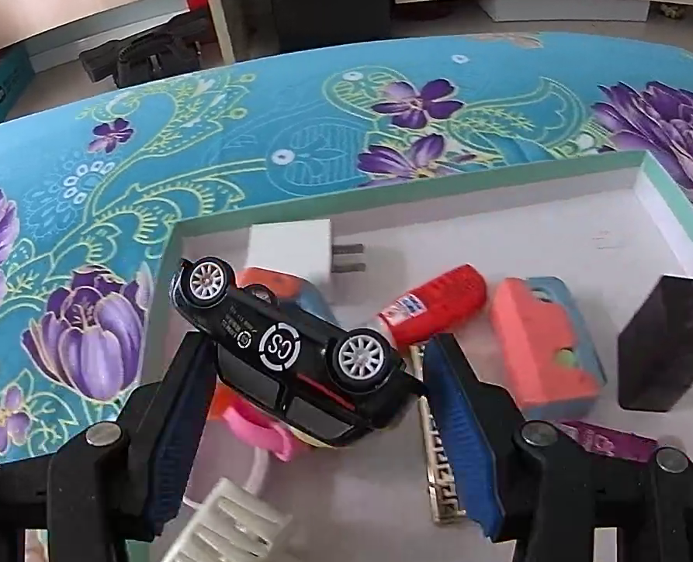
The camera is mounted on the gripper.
viewer distance to the point at (234, 56) (centimetres) = 95.2
viewer distance to the point at (375, 463) (centimetres) = 19.0
viewer distance to the point at (29, 501) (centimetres) = 6.3
viewer distance to the point at (326, 554) (centimetres) = 16.9
viewer distance to the point at (602, 271) (centimetres) = 23.2
viewer distance to the point at (71, 25) (centimetres) = 129.0
